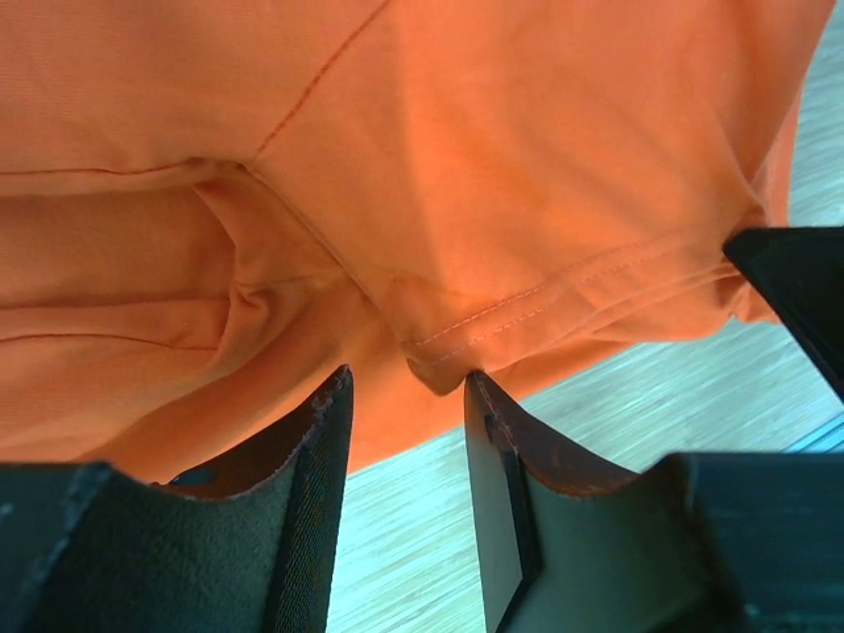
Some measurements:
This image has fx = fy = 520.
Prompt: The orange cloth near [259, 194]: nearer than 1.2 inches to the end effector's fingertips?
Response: No.

